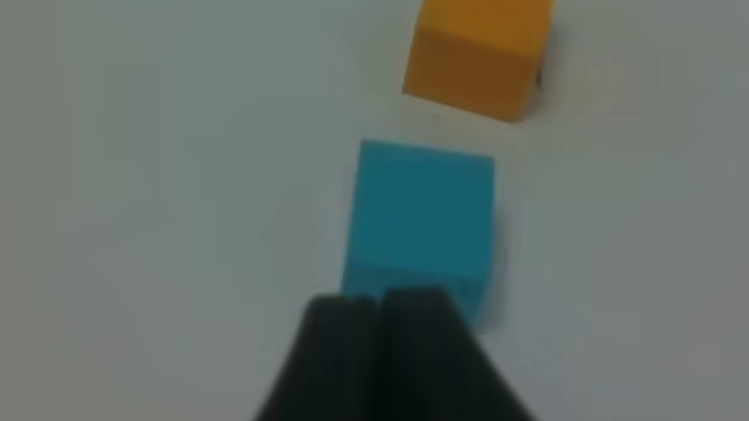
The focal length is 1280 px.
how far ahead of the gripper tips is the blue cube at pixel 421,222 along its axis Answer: About 20.9cm.
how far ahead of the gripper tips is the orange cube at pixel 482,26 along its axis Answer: About 26.9cm.
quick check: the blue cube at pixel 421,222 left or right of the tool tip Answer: Right.
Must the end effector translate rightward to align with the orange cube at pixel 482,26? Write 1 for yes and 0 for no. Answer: 1
